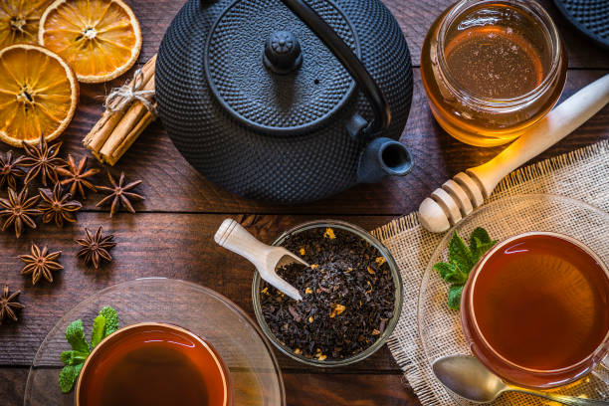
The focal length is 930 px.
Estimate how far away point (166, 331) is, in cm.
45.8
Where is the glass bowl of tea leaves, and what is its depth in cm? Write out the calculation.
Location: (331, 296)
Edges: (292, 357), (369, 234)
Span in pixels = sqrt((369 - 292)^2 + (357 - 234)^2) = 145 px
Actual span: about 8.3 cm
Distance from the camera = focal length * actual span / span in pixels = 930 * 8.3 / 145 = 53.2 cm
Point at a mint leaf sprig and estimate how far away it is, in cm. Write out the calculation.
Location: (84, 346)
Edges: (59, 383), (109, 306)
Span in pixels = sqrt((109 - 59)^2 + (383 - 306)^2) = 92 px
Actual span: about 4.8 cm
Distance from the camera = focal length * actual span / span in pixels = 930 * 4.8 / 92 = 48.5 cm
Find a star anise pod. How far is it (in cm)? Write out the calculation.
Location: (42, 160)
Edges: (42, 135), (43, 185)
Span in pixels = sqrt((43 - 42)^2 + (185 - 135)^2) = 50 px
Actual span: about 3.0 cm
Distance from the camera = focal length * actual span / span in pixels = 930 * 3.0 / 50 = 55.8 cm
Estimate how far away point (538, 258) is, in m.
0.470
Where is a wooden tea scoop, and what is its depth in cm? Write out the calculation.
Location: (259, 255)
Edges: (220, 225), (302, 297)
Span in pixels = sqrt((302 - 220)^2 + (297 - 225)^2) = 109 px
Actual span: about 6.1 cm
Distance from the camera = focal length * actual span / span in pixels = 930 * 6.1 / 109 = 52.0 cm
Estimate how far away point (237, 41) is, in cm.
48.7
